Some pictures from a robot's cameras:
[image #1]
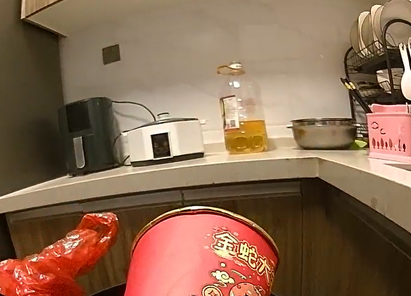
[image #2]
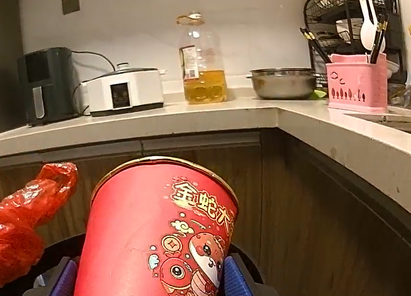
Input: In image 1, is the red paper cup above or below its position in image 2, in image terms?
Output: below
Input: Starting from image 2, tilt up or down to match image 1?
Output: up
